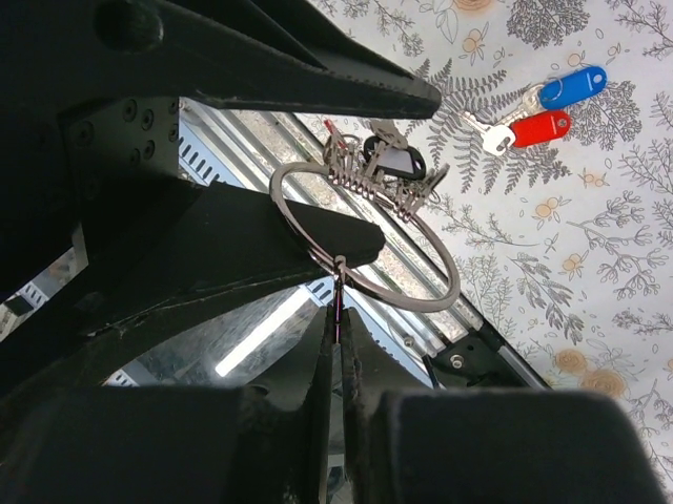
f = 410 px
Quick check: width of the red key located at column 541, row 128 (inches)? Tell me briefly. Just about 0.9 inches.
